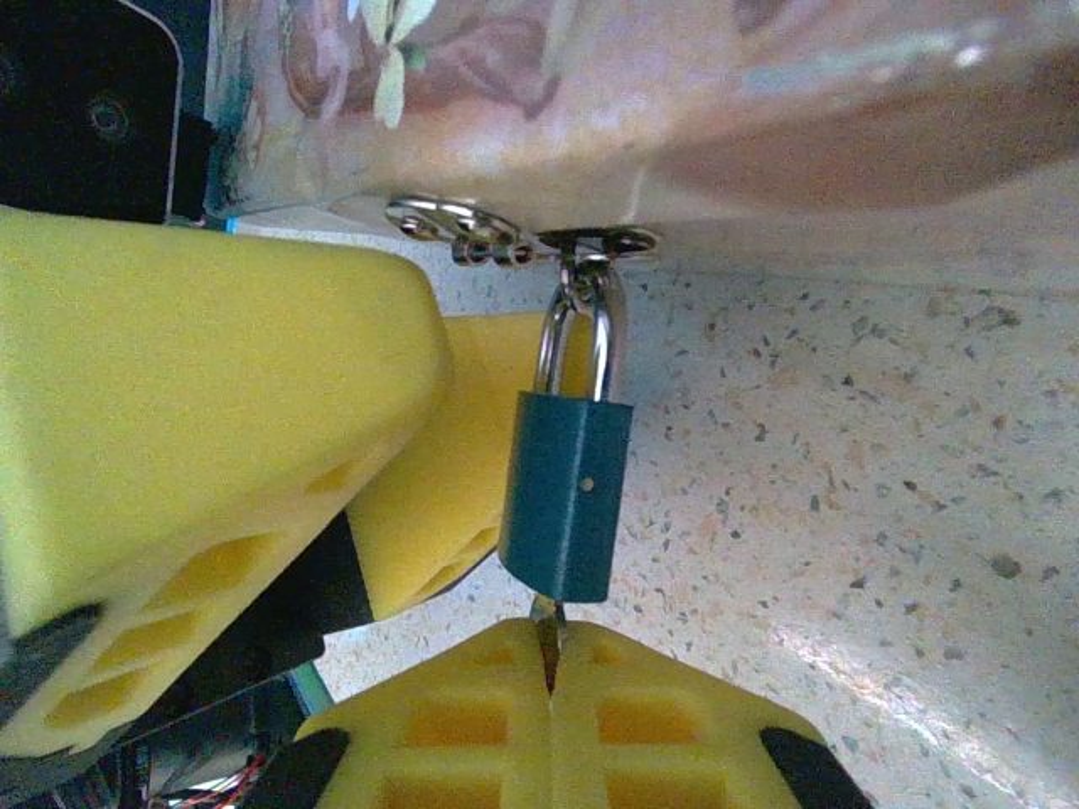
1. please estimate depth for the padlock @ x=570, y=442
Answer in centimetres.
8.0 cm
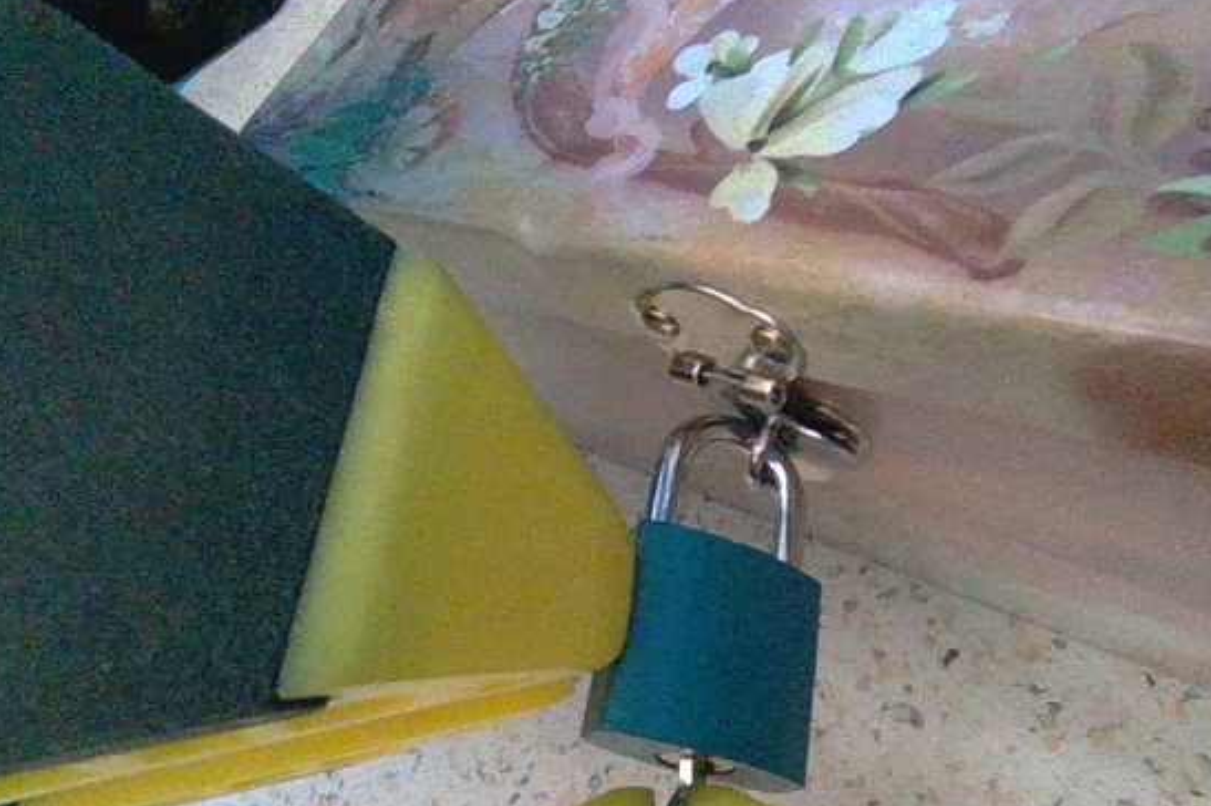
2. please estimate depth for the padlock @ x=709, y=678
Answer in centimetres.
9.0 cm
